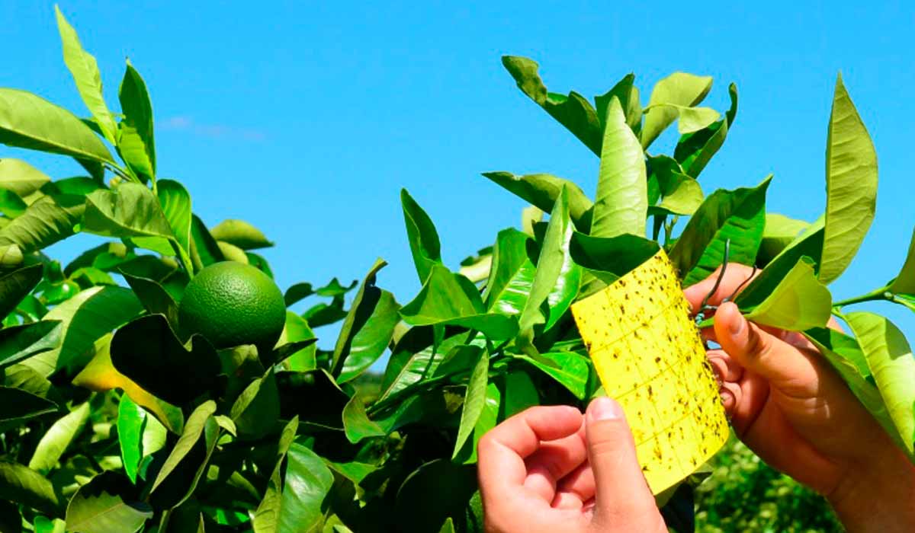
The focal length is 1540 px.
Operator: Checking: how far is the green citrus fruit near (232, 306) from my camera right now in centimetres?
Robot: 94.8
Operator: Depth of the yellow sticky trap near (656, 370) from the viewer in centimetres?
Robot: 91.7
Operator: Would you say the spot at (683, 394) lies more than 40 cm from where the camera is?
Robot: Yes.
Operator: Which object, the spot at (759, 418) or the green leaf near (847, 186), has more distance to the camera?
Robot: spot at (759, 418)
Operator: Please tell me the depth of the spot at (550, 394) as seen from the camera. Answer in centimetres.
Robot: 102.0
